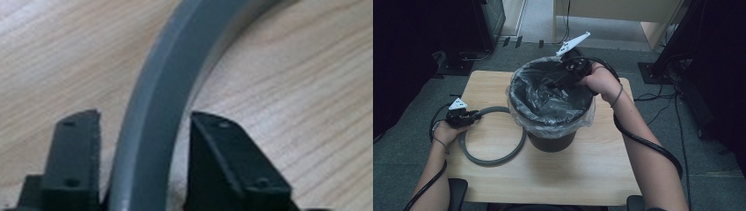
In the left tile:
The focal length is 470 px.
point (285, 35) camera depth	14.9 cm
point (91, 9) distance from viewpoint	14.3 cm
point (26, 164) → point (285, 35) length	8.6 cm
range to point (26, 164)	11.1 cm
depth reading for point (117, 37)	13.9 cm
